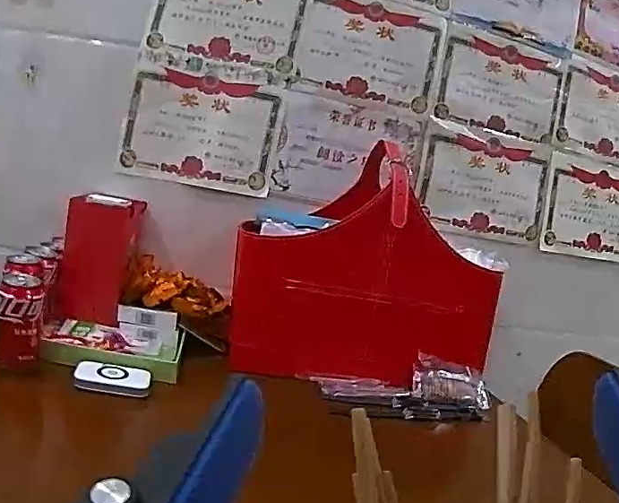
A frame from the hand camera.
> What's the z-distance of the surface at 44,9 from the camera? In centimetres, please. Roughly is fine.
87 centimetres
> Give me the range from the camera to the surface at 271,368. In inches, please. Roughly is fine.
32 inches
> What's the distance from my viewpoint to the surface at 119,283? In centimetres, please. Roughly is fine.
82 centimetres
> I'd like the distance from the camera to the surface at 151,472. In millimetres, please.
85 millimetres
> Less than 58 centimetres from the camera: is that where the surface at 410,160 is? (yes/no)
No
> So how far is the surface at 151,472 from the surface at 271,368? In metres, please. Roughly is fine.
0.75 metres
